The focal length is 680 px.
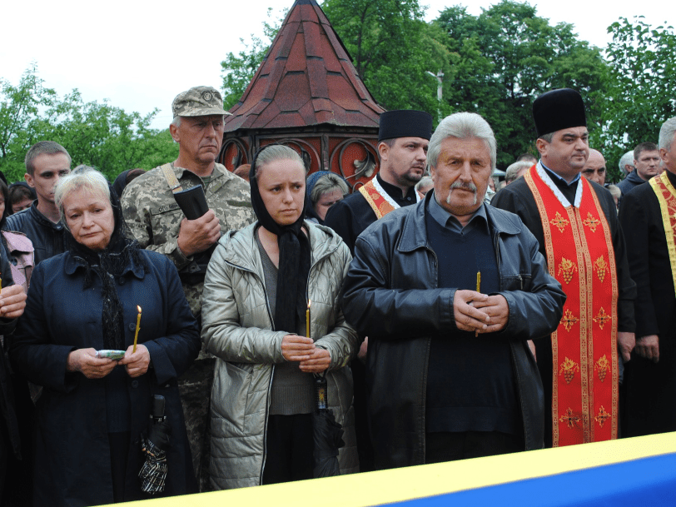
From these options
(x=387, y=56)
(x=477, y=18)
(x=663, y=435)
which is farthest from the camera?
(x=477, y=18)

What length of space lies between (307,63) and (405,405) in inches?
382

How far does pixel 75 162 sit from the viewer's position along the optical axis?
28.5m

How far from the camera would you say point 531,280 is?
2888mm

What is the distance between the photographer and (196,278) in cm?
358

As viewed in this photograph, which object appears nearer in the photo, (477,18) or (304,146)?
(304,146)

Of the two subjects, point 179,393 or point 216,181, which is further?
point 216,181

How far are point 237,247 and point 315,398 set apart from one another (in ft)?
2.48

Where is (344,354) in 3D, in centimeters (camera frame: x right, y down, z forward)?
(3, 44, 293)

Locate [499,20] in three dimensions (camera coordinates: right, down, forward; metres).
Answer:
(8.61, -12.49, 36.62)

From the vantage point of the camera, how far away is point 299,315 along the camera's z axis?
2982mm

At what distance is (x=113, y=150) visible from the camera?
95.4 feet

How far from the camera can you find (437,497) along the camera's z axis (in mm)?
1147

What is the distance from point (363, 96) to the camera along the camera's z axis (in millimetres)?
12089

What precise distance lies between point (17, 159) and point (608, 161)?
2444cm

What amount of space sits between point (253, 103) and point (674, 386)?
878 cm

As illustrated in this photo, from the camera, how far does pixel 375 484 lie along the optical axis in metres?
1.20

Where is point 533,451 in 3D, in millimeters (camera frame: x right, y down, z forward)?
(385, 391, 1348)

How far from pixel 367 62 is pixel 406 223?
1871 centimetres

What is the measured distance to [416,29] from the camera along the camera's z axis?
69.3ft

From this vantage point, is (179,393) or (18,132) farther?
(18,132)

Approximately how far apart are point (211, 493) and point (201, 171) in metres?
2.84

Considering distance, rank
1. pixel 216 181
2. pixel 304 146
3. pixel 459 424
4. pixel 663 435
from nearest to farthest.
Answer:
pixel 663 435, pixel 459 424, pixel 216 181, pixel 304 146
